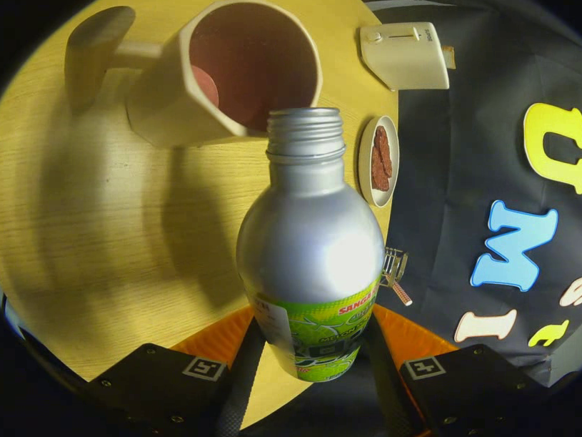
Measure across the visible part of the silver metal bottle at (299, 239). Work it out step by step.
Actual size ~ 5.7 cm
Edge pixels: (241, 227), (383, 258)
Size in pixels = sqrt((383 - 241)**2 + (258 - 227)**2) = 145 px
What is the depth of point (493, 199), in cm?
56.1
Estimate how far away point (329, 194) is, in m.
0.082
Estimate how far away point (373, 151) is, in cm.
43.4
